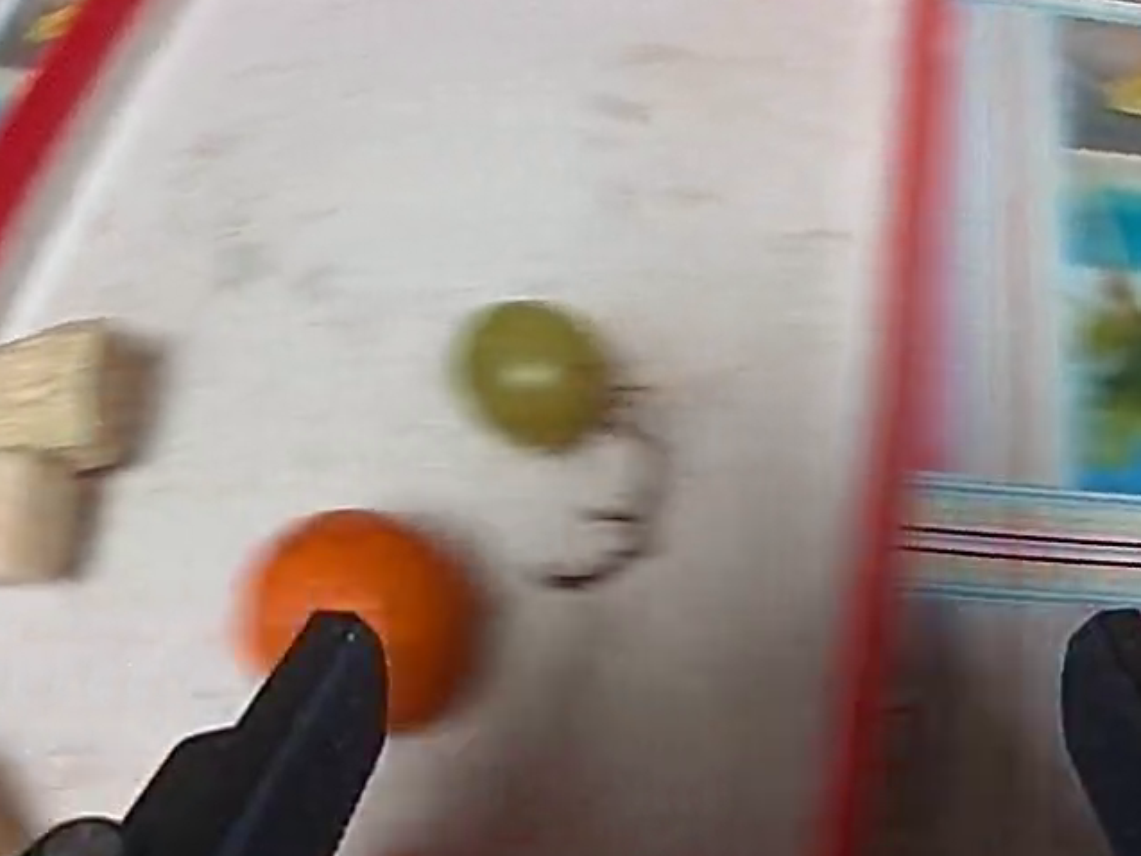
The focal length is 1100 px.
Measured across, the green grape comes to 25mm.
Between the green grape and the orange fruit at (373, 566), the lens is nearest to the orange fruit.
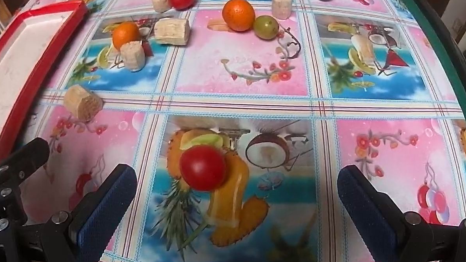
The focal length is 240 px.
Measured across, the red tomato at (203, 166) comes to 31mm.
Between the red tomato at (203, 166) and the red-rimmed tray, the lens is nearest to the red tomato.
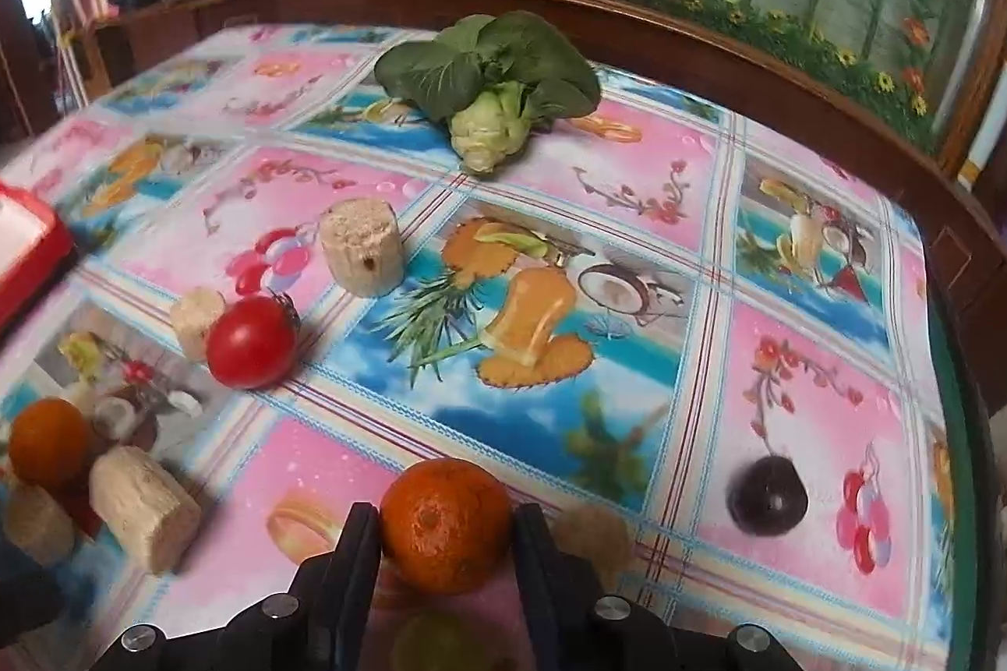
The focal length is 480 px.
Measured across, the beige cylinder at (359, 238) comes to 30mm.
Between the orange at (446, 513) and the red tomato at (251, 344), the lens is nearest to the orange.
